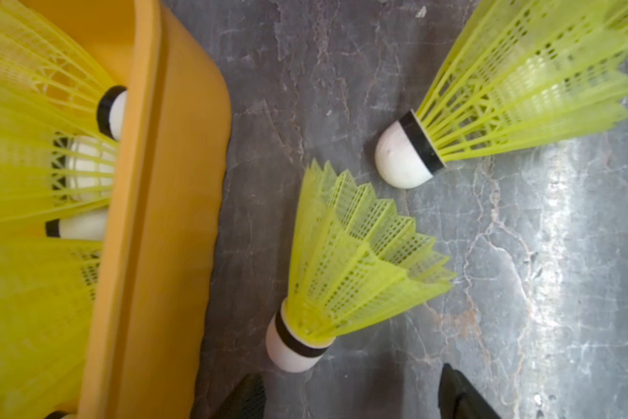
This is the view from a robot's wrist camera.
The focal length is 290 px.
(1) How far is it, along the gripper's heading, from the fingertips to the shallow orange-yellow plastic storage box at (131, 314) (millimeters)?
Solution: 7 millimeters
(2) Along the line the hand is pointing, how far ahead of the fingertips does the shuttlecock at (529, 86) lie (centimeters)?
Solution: 4.0 centimeters
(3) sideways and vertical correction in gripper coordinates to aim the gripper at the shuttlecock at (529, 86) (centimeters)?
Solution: 5.7 centimeters right, then 8.3 centimeters up
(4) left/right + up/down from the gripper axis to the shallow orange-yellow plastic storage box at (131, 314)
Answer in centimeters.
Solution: 7.0 centimeters left, then 2.3 centimeters up
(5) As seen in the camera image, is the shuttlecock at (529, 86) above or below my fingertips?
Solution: above
